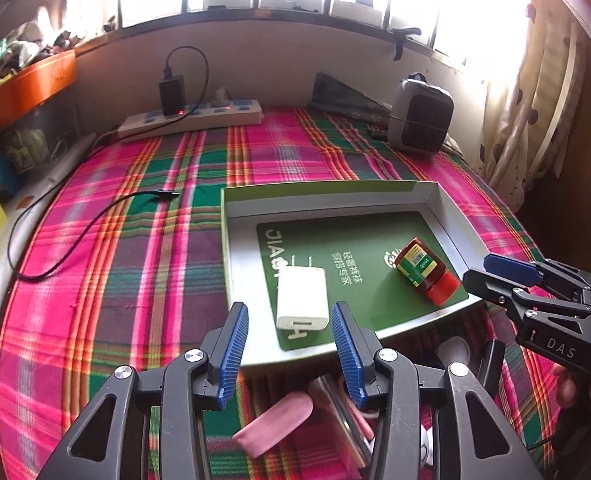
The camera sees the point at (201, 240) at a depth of 0.204 meters.
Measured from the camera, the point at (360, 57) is 0.404 meters away.
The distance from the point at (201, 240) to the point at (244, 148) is 0.171 meters.
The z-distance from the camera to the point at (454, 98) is 0.487 meters.
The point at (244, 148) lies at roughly 0.318 meters from the camera.
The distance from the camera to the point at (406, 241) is 0.230 meters.
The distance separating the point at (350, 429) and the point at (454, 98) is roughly 0.746 meters.
